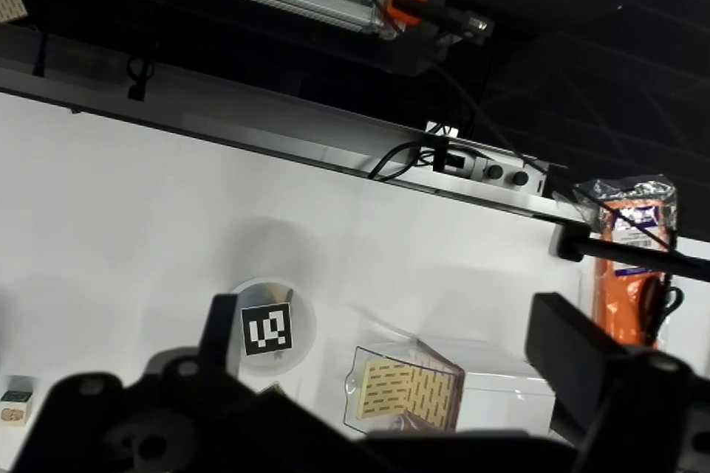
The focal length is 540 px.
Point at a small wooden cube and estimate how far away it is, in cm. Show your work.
Position in the image: (15, 400)
Endpoints: (12, 425), (16, 390)
Apparent size = √((16 − 12)² + (425 − 390)²) = 35 px
Actual size ≈ 4.0 cm
Distance from the camera = focal length × actual size ÷ apparent size = 540 × 4.0 ÷ 35 = 61.7 cm
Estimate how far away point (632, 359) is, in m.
0.118
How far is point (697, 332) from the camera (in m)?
0.839
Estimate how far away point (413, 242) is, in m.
0.726
